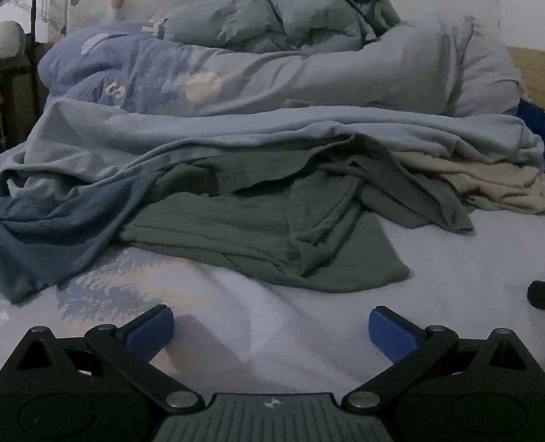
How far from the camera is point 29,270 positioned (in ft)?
0.550

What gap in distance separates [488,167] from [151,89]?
0.674 m

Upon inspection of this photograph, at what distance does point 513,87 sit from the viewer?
652 mm

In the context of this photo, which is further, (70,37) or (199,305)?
(70,37)

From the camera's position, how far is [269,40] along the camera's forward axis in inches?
27.03

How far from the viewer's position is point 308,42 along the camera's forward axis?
2.250 ft

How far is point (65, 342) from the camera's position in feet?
0.239

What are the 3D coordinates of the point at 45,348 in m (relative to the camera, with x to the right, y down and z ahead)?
(-0.068, 0.037, 0.066)

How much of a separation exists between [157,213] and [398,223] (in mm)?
203

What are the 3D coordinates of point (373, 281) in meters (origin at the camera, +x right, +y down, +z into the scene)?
(0.067, 0.040, 0.193)

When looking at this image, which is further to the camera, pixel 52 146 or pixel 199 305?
pixel 52 146

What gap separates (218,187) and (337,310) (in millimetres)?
158

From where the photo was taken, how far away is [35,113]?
0.958 m

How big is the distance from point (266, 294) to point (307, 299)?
0.085 feet

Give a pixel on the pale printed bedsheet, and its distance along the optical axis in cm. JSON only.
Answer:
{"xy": [222, 318], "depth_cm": 16.0}

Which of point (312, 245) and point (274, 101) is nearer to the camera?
point (312, 245)

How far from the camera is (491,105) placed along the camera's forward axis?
27.45 inches

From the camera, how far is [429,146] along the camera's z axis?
0.315 m
